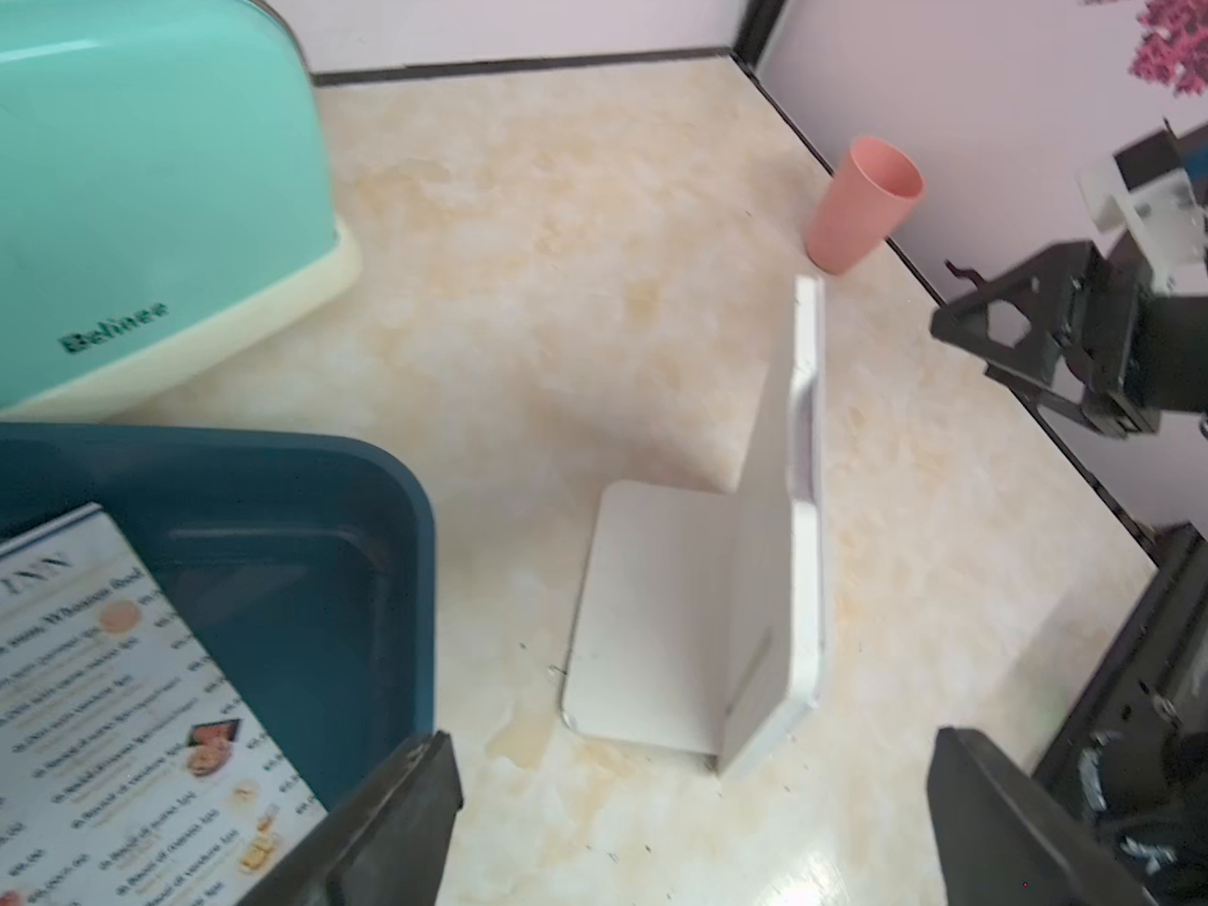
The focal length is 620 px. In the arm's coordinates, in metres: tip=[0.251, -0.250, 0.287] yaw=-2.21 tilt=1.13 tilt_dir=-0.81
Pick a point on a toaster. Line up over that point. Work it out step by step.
Toaster: pixel (63, 221)
Where the gripper would land: (500, 861)
Error right in the image ≈ -0.225 m
Error up in the image ≈ 0.198 m
Image right, in the arm's axes = (cos(yaw), sin(yaw)) = (cos(-2.21), sin(-2.21)) = (-0.597, -0.803)
Image up, in the arm's axes = (-sin(yaw), cos(yaw)) = (0.803, -0.597)
Move = error right · image right + error up · image up = -0.225 · (-0.597, -0.803) + 0.198 · (0.803, -0.597) = (0.293, 0.062) m
New position = tip + move = (0.251, -0.250) + (0.293, 0.062) = (0.544, -0.188) m
Distance to move = √(0.293² + 0.062²) = 0.299 m
Already lined up (within 0.02 m)? 0.299 ≥ 0.02, so no
